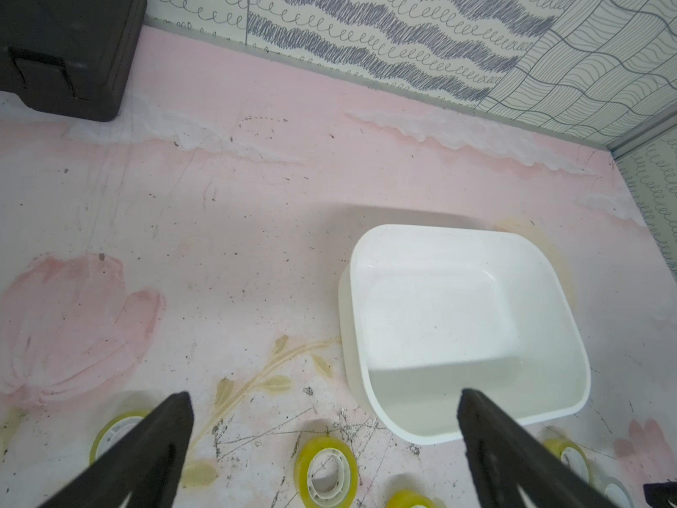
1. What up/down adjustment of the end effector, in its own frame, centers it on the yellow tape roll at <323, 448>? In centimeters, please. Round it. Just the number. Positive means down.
15
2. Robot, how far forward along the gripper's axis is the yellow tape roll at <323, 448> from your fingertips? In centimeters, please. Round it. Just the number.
7
